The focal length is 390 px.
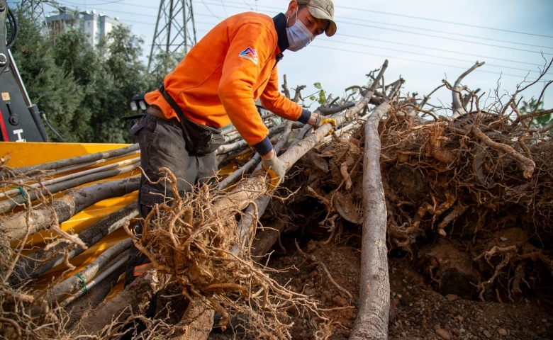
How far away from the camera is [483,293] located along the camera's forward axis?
111 inches

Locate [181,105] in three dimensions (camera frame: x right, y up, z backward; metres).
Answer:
(-0.56, 0.38, -2.28)

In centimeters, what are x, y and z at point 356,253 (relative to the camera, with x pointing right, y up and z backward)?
(65, -67, -309)

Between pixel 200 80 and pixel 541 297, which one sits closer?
pixel 200 80

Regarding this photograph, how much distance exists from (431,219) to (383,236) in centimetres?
74

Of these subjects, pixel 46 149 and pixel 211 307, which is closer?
pixel 211 307

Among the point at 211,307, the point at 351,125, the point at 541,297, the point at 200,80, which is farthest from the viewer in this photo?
the point at 351,125

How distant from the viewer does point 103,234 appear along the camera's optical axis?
2.54m

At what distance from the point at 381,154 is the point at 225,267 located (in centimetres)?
186

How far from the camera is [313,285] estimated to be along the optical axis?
2.81m

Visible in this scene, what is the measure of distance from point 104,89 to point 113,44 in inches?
73.8

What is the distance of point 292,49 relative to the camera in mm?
2492

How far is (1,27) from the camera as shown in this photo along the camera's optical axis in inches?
134

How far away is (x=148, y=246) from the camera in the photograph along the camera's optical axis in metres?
1.72

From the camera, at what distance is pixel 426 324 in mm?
2535

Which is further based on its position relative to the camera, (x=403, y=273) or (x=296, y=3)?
(x=403, y=273)

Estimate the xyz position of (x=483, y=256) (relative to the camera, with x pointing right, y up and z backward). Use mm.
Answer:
(1539, -639, -2861)

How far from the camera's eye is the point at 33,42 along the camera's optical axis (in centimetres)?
1031

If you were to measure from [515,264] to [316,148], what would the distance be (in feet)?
5.89

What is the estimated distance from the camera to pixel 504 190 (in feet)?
9.22

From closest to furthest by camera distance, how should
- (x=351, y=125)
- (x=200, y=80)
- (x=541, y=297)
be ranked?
(x=200, y=80)
(x=541, y=297)
(x=351, y=125)

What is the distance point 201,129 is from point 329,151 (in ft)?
4.46

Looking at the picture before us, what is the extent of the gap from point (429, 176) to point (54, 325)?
8.56 ft
